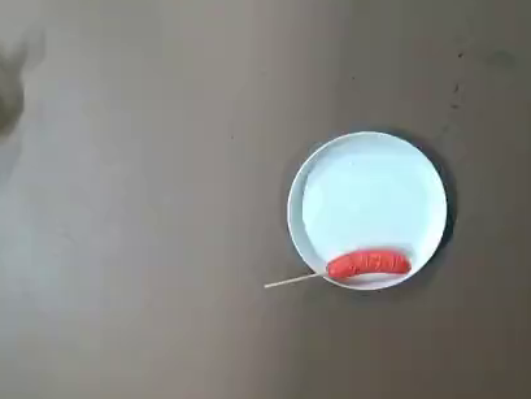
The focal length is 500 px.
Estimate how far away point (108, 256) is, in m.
0.63
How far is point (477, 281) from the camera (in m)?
0.61
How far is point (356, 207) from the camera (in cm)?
59.5
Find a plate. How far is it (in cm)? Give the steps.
Location: (369, 200)
Edges: (287, 210), (445, 210)
Span in the image = 445 - 287 = 158 px
Real span: about 18.3 cm
Depth = focal length * real span / span in the image = 500 * 18.3 / 158 = 57.9 cm
